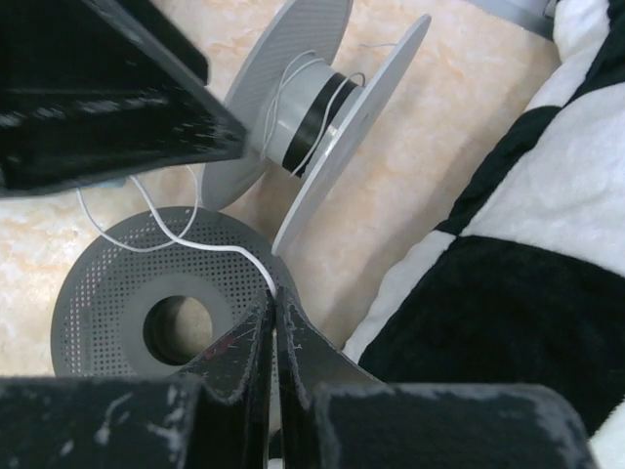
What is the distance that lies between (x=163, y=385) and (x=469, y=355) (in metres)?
0.243

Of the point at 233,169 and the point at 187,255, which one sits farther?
the point at 187,255

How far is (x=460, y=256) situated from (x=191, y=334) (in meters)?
0.241

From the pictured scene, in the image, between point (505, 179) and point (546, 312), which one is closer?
point (546, 312)

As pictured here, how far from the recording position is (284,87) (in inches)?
11.24

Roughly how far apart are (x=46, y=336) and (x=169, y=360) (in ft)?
0.462

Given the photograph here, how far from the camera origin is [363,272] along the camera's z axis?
410 millimetres

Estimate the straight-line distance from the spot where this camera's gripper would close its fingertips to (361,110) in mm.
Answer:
127

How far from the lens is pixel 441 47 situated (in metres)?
0.454

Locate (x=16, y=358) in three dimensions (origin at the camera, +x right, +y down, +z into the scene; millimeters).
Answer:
(-277, 116, 374)

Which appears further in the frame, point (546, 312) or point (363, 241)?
point (363, 241)

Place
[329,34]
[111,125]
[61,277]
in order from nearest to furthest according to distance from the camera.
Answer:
[111,125]
[329,34]
[61,277]

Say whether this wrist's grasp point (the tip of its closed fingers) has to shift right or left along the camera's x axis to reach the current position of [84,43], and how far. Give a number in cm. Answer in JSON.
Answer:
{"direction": "left", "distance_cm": 4.7}

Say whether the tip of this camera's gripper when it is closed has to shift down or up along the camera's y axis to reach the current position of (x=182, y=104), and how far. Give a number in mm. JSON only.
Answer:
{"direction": "up", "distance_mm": 62}

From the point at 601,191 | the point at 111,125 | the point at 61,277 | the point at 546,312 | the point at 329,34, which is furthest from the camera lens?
the point at 61,277

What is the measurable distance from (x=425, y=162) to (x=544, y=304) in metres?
0.222

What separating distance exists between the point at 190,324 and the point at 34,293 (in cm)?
15.5

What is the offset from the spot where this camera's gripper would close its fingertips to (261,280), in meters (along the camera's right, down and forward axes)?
(-0.028, 0.016, 0.188)

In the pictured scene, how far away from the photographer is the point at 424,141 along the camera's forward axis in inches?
17.15

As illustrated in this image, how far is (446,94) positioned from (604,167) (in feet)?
0.680

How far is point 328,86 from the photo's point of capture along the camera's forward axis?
0.286 metres

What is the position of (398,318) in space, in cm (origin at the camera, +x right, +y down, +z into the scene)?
(6.1, 6.0, 30.6)

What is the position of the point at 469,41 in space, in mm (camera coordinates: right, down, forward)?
(166, -205, 457)

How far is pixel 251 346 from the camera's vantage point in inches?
3.62

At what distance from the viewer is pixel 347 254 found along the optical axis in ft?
1.350

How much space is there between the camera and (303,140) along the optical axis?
0.289 meters

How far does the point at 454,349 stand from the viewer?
0.253 m
